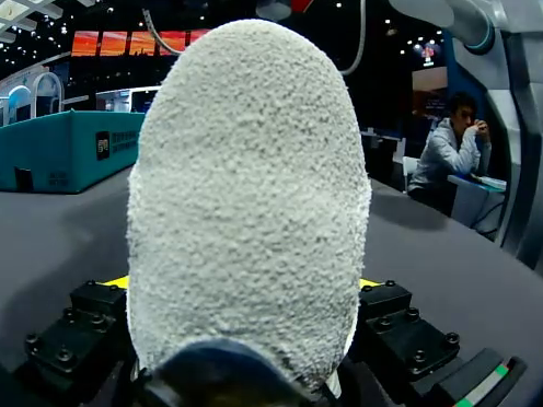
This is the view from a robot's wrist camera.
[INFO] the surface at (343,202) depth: 0.057 m
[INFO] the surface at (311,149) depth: 0.054 m
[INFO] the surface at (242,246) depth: 0.050 m
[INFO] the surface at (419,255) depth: 0.199 m
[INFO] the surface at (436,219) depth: 0.294 m
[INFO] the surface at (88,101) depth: 3.735 m
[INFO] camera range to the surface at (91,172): 0.327 m
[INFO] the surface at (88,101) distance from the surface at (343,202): 6.086 m
